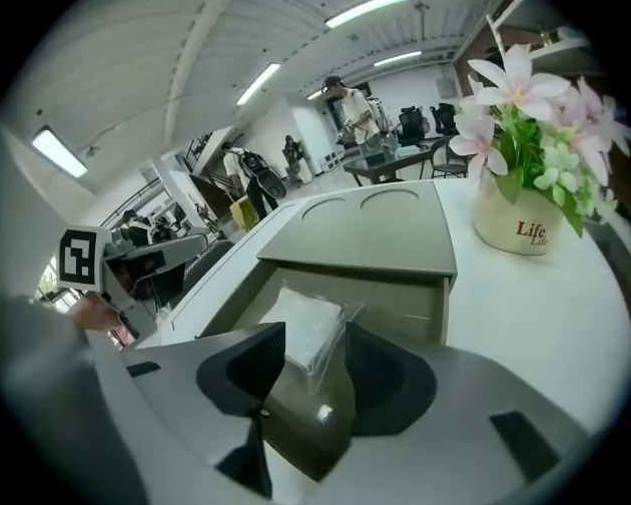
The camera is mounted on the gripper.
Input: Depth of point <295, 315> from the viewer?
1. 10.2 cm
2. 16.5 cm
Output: 2
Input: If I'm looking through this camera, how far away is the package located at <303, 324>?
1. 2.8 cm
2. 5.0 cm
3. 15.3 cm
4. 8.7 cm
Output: 3
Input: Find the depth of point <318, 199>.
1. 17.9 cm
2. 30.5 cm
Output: 2
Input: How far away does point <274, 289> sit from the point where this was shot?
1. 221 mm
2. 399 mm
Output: 1
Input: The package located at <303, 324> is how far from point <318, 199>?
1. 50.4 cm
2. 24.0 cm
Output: 2
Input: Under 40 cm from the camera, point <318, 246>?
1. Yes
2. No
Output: 1
